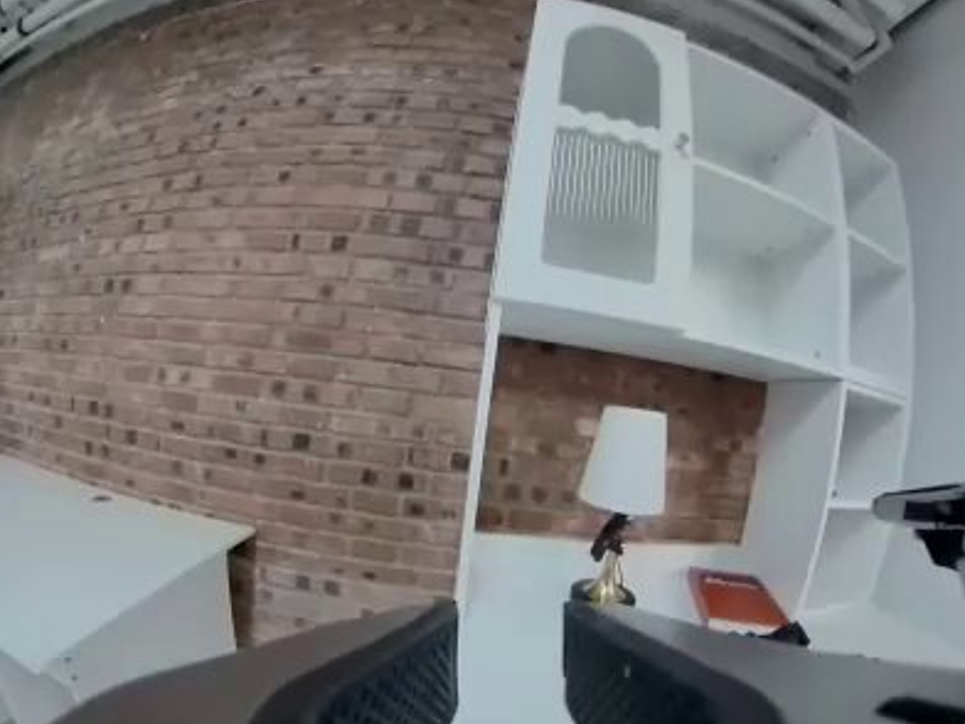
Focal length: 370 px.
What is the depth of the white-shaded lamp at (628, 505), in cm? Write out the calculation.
Real size ≈ 13.2 cm
Opposite edges: (586, 503), (662, 508)
Apparent size = √((662 - 586)² + (508 - 503)²) = 76 px
Depth = focal length × real size / apparent size = 370 × 13.2 / 76 = 64.3 cm
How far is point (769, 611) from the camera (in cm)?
59.7
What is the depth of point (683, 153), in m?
0.522
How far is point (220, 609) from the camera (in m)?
0.678
